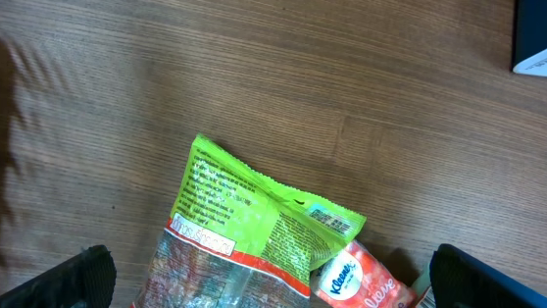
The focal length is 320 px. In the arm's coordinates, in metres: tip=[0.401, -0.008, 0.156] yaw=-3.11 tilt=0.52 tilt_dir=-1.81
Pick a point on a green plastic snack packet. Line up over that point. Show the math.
Green plastic snack packet: pixel (255, 231)
Going straight down, the gripper lands at: (245, 205)
Offset right in the image ≈ 0.007 m
Offset up in the image ≈ -0.018 m
Image right, in the arm's axes = (cos(yaw), sin(yaw)) = (cos(-3.11), sin(-3.11)) = (-1.000, -0.032)
Image up, in the arm's axes = (-sin(yaw), cos(yaw)) = (0.032, -1.000)
Move = offset right * image right + offset up * image up = 0.007 * (-1.000, -0.032) + (-0.018) * (0.032, -1.000) = (-0.008, 0.018) m
Target = tip + move = (0.401, -0.008) + (-0.008, 0.018) = (0.393, 0.010) m
Distance to move = sqrt((-0.008)^2 + 0.018^2) = 0.01970 m
Lined up before the move (within 0.02 m)? 0.01970 < 0.02, so yes
